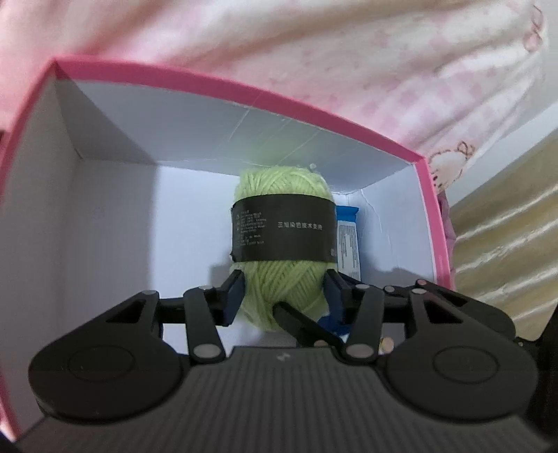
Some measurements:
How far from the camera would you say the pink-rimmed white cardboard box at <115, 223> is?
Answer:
17.4 centimetres
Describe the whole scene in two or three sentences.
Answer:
A black gripper reaches into an open white box with a pink rim, its fingers around a pale green ball of yarn with a black band. A partly hidden blue and grey object is behind the gripper. Pale fabric with a pink floral pattern and a scalloped edge lies beyond the box.
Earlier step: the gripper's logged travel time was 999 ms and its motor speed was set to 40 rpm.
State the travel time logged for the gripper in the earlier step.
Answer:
The logged travel time was 999 ms.
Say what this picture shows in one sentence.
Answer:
A black gripper is positioned around a light green yarn ball inside a pink-edged white box.
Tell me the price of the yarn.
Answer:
Can't tell from the photo.
